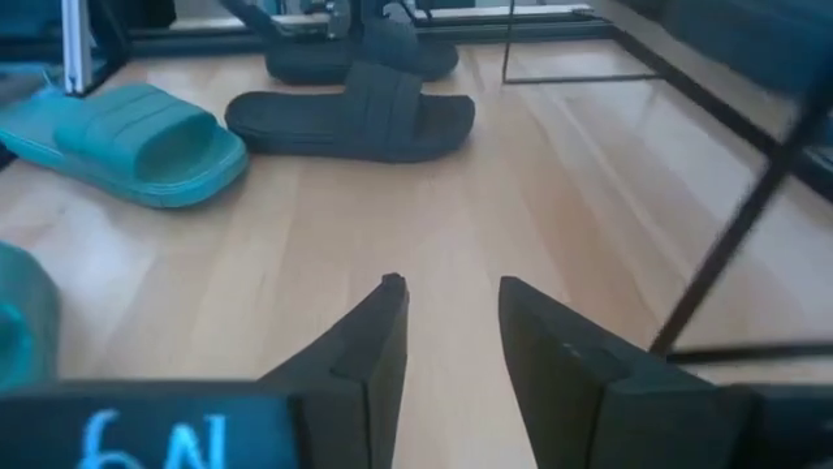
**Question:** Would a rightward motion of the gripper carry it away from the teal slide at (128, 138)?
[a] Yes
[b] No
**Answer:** [a]

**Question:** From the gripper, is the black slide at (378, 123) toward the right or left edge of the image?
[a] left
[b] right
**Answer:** [a]

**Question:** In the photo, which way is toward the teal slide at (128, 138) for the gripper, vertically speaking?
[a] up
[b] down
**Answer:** [a]

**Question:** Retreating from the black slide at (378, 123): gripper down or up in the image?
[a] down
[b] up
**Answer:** [a]

